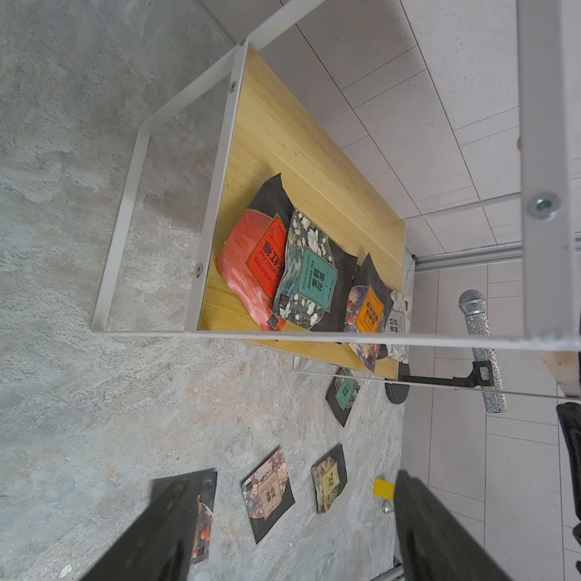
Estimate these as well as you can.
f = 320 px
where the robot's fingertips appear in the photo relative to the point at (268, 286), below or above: Below.
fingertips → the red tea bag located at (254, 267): 14.8 cm.
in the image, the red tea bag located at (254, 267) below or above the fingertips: Above.
